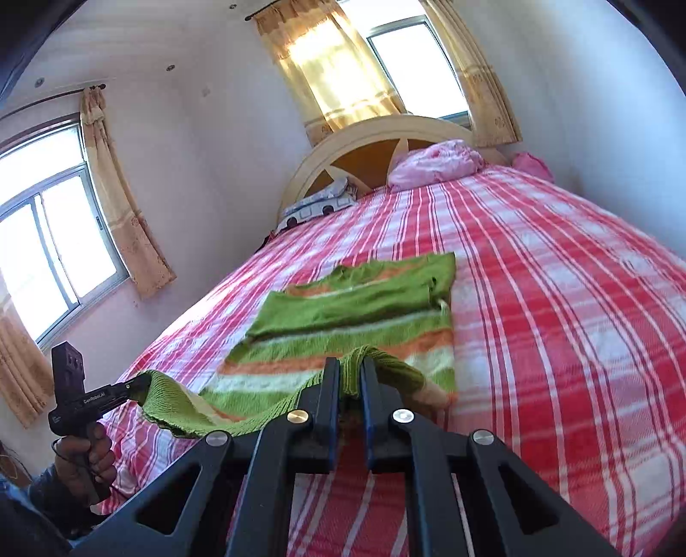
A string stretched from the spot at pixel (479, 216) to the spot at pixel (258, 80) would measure 2.3 meters.
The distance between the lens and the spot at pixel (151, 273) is 1.5 meters.
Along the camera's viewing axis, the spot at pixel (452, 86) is 1.4 meters out.
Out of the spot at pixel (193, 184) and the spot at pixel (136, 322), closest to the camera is the spot at pixel (136, 322).
